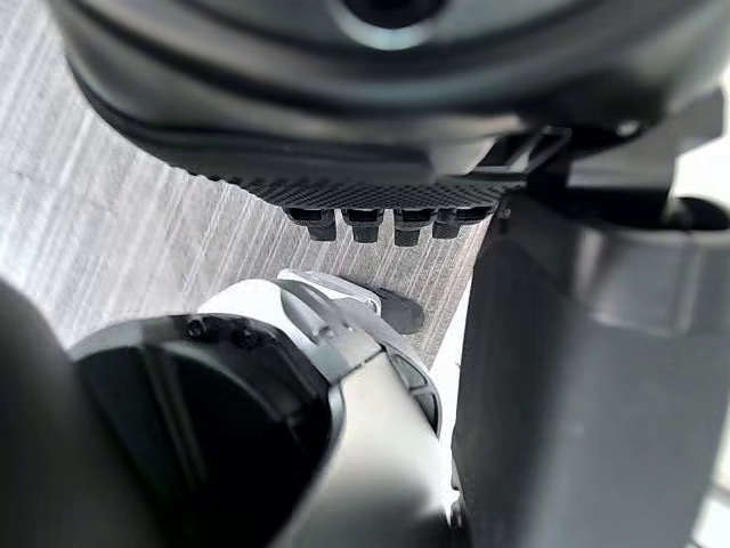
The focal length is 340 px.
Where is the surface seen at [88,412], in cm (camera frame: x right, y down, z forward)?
(-5.3, 2.2, 6.1)

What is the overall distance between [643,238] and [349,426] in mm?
81

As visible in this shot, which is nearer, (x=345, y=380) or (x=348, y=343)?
(x=345, y=380)

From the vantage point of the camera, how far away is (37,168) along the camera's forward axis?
1.830 feet

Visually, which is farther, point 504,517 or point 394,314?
point 394,314

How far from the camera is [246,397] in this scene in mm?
86

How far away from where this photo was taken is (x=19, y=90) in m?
0.550

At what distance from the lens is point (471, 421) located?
0.213 ft

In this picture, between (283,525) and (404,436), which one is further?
(404,436)

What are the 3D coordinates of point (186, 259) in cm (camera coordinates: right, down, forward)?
(-32.6, -5.6, 57.6)

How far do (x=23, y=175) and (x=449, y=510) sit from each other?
812 millimetres

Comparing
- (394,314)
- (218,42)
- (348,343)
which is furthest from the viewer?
(394,314)

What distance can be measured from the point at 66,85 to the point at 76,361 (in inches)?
29.57

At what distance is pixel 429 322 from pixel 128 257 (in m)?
0.526

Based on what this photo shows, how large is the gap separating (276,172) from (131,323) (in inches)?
2.62

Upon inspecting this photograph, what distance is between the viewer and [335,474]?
80mm

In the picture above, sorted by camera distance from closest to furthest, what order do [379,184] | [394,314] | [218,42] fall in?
[218,42] < [379,184] < [394,314]

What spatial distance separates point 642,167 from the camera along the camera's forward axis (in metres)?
0.047

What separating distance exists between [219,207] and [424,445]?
56.7 centimetres

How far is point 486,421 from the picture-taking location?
0.197 feet

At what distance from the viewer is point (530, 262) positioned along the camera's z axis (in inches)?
1.97

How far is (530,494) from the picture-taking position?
0.051 m

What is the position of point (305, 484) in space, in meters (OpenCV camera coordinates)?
(-0.017, 0.043, 0.076)
